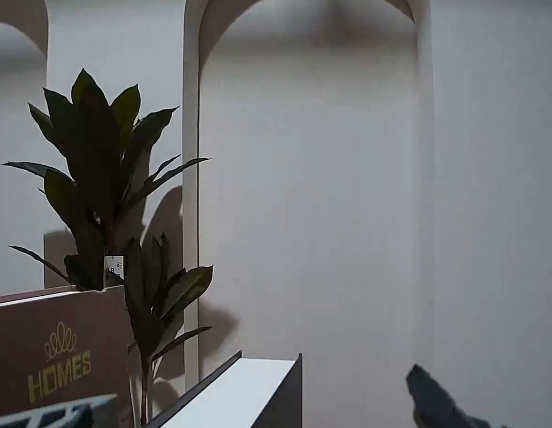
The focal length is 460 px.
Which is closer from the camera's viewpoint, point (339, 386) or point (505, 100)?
point (505, 100)

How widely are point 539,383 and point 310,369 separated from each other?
757mm

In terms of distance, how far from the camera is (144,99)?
1502 millimetres

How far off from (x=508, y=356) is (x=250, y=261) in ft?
2.993

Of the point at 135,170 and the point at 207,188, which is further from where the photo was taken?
the point at 207,188

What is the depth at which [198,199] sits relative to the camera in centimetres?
164.8

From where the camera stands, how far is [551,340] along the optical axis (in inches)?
52.91

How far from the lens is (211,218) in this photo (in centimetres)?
165.5

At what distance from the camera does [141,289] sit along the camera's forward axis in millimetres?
1350

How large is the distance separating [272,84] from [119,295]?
4.817 ft

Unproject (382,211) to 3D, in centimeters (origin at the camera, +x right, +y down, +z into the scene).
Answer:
(37.6, -1.5, 160.1)

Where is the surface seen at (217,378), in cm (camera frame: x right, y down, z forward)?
(-3.5, 9.8, 26.1)

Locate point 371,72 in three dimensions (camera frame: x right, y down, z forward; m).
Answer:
(0.339, -0.506, 1.651)

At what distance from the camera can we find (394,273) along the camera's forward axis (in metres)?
1.577

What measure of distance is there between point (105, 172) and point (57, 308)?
1074 mm

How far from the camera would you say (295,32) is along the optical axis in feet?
5.543

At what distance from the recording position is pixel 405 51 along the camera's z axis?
164.8 centimetres

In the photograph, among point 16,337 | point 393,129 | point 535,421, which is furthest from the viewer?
point 393,129

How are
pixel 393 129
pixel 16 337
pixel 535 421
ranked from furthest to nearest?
pixel 393 129, pixel 535 421, pixel 16 337

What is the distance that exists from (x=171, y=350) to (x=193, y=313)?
189 millimetres

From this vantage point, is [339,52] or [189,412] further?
[339,52]

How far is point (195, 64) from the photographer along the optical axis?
1.647 m

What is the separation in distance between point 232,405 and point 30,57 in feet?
6.359
